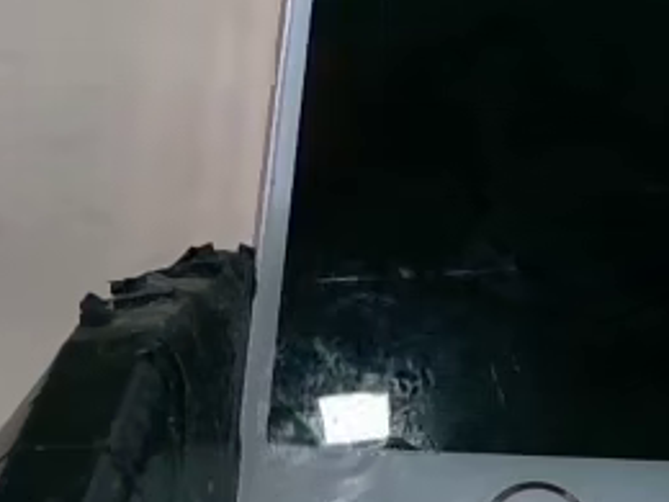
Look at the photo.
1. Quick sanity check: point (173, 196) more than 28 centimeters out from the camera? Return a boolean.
false
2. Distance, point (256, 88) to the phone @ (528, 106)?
That's roughly 4.9 centimeters.
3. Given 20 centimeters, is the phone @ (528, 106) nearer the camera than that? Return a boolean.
true
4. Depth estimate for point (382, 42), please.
Around 10.8 centimeters.
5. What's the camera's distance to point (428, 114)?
I'd say 10.5 centimeters.
